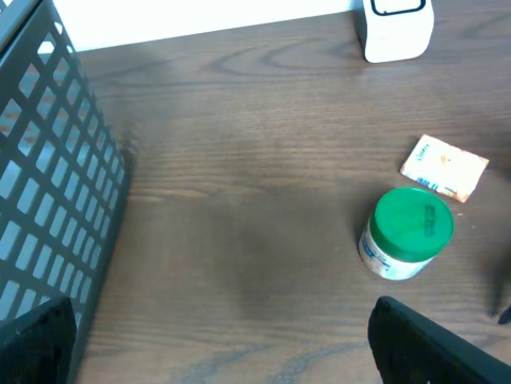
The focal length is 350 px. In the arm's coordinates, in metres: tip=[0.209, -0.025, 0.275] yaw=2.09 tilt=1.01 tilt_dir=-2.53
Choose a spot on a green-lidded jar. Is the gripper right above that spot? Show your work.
Green-lidded jar: pixel (407, 234)
Where the gripper would land: (261, 379)
Error right in the picture ≈ 0.138 m
Error up in the picture ≈ 0.108 m
Picture right, in the arm's axes = (cos(yaw), sin(yaw)) = (cos(2.09), sin(2.09)) = (-0.496, 0.868)
Picture up, in the arm's axes = (-sin(yaw), cos(yaw)) = (-0.868, -0.496)
Move = error right · picture right + error up · picture up = 0.138 · (-0.496, 0.868) + 0.108 · (-0.868, -0.496) = (-0.162, 0.066) m
Target = tip + move = (0.209, -0.025) + (-0.162, 0.066) = (0.047, 0.041) m
Distance to move = √((-0.162)² + 0.066²) = 0.175 m
Lined up (within 0.02 m)? 0.175 ≥ 0.02, so no
